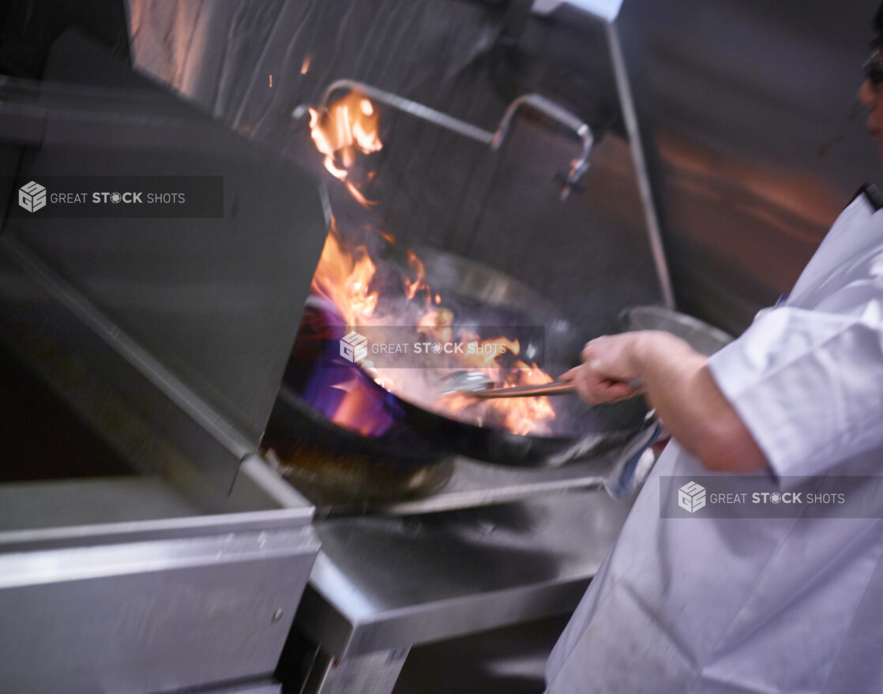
<question>How far from the camera would you say the wok at pixel [438, 428] is? Round it. Use a full sentence.</question>
<answer>The wok at pixel [438, 428] appears at a camera distance of 1.3 m.</answer>
